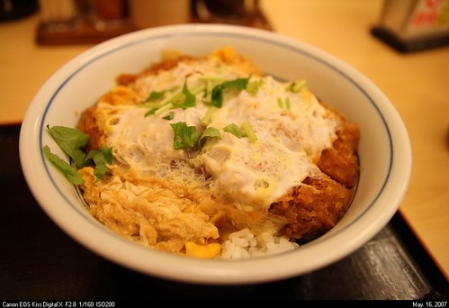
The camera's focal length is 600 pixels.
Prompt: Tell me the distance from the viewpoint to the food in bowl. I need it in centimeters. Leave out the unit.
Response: 25.8

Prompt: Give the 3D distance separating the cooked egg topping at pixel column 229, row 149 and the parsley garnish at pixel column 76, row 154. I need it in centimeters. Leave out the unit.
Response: 7.0

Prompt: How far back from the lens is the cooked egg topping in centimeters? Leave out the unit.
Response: 25.4

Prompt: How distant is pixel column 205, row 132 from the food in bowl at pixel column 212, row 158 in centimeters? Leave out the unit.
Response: 1.3

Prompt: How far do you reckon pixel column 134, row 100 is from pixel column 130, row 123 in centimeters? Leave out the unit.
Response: 2.8

